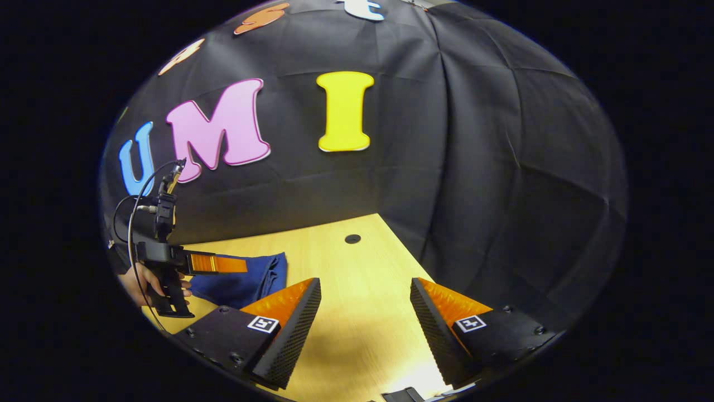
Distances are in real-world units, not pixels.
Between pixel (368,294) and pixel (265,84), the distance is 0.72 meters.
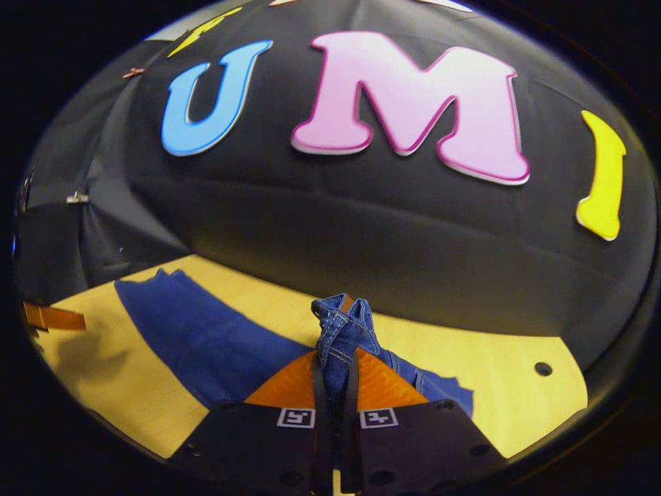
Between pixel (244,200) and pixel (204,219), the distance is 0.16 meters.
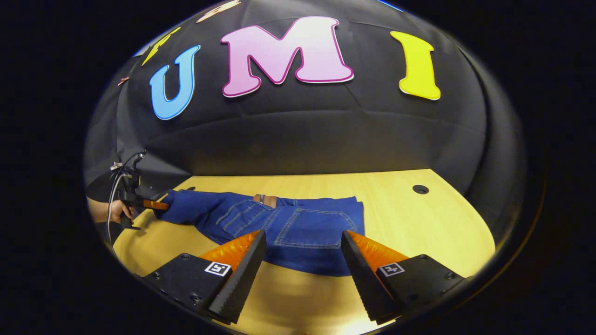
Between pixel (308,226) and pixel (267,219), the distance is 0.09 meters.
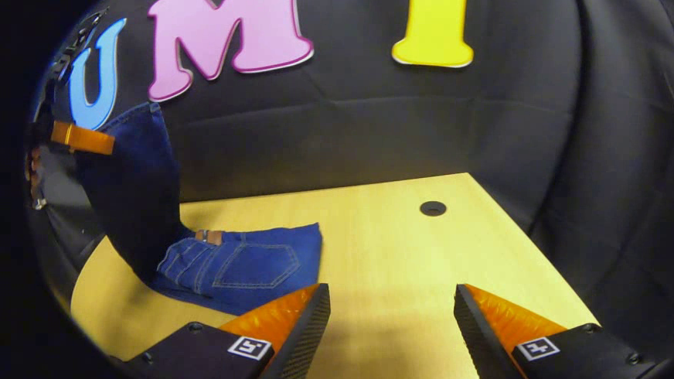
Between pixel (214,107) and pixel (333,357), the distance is 0.56 meters.
